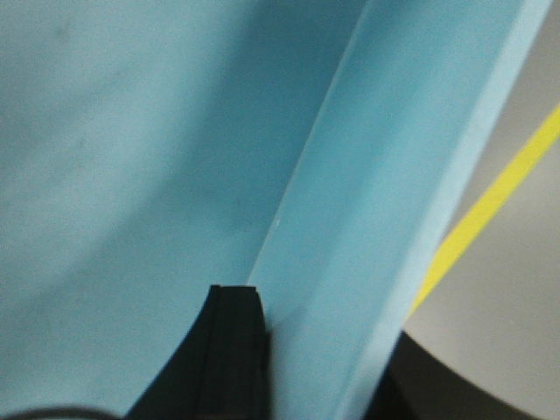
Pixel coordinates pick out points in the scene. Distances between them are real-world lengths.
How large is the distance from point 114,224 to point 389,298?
0.13 meters

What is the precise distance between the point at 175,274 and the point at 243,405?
0.376ft

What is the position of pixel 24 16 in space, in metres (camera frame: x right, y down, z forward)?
(-0.100, -0.070, 0.171)

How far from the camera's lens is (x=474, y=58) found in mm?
89

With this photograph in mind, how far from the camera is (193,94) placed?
18.1cm

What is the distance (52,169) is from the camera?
0.573ft

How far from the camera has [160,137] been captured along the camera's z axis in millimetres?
175

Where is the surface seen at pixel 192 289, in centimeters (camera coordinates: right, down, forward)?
(-3.7, 4.0, 18.4)

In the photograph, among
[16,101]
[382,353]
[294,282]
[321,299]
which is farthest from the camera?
[16,101]

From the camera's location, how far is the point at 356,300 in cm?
8.2

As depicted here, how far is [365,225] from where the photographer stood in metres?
0.10

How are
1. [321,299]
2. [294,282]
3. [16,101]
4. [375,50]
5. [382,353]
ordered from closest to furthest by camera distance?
[382,353] < [321,299] < [294,282] < [375,50] < [16,101]

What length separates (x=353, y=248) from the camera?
3.82 inches

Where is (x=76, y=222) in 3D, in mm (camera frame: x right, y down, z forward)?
(-81, 11, 176)

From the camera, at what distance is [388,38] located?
0.471 feet

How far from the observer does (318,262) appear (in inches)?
4.34

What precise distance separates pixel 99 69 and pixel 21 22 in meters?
0.04

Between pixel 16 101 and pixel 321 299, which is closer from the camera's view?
pixel 321 299

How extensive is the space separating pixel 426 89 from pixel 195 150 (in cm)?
10.4

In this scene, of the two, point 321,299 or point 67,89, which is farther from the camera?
point 67,89

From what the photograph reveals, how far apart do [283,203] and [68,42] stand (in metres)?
0.11

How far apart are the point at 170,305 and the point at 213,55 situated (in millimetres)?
108

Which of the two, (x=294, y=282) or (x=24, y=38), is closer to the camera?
(x=294, y=282)
